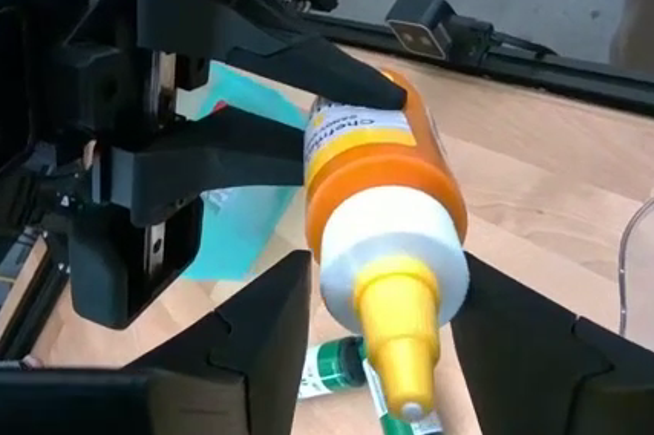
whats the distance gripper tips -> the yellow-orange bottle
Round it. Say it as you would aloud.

two centimetres

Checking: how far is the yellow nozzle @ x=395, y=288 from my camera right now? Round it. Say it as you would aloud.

nine centimetres

